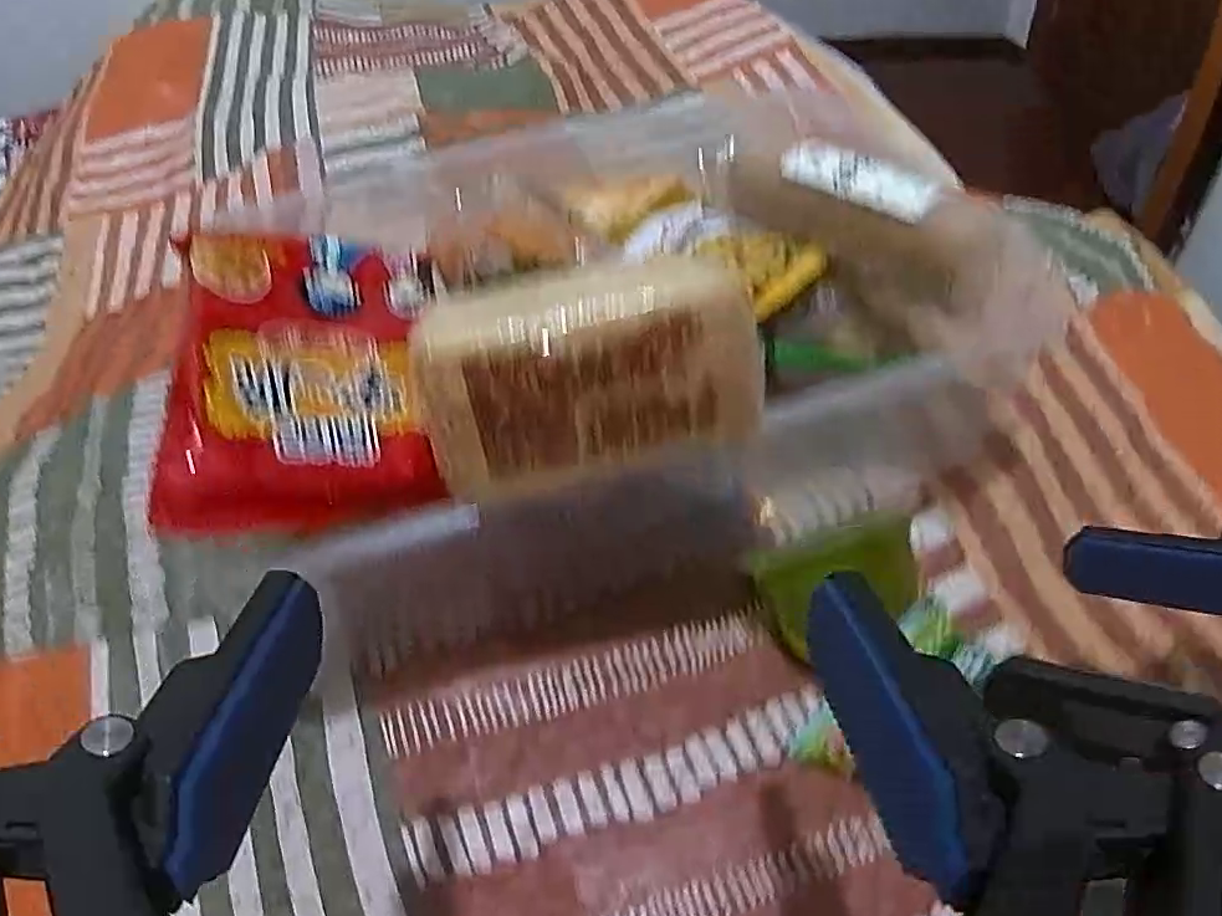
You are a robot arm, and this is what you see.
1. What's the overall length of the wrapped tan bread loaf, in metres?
0.073 m
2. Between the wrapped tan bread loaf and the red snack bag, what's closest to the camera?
The wrapped tan bread loaf
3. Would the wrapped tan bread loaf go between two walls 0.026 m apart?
No
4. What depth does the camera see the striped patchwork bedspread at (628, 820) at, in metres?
0.176 m
